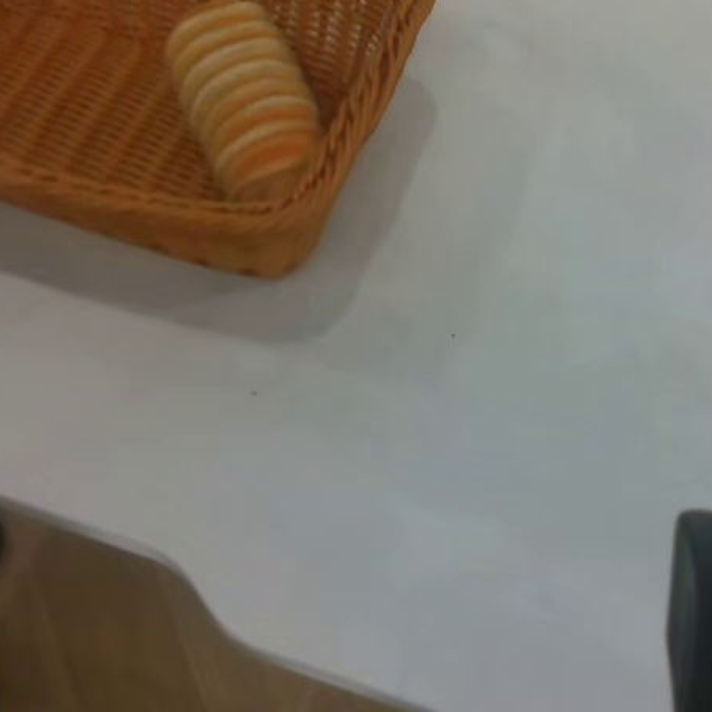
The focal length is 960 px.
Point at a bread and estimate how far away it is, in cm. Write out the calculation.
Location: (249, 101)
Opposite edges: (189, 128), (302, 72)
Span in the image = sqrt((302 - 189)^2 + (128 - 72)^2) = 126 px
Physical span ≈ 6.5 cm
Depth = focal length * physical span / span in the image = 960 * 6.5 / 126 = 49.5 cm
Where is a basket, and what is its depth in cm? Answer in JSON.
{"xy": [268, 232], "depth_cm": 40.4}
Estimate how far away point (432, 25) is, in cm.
60.1
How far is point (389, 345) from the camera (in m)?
0.48
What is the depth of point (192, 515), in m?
0.43
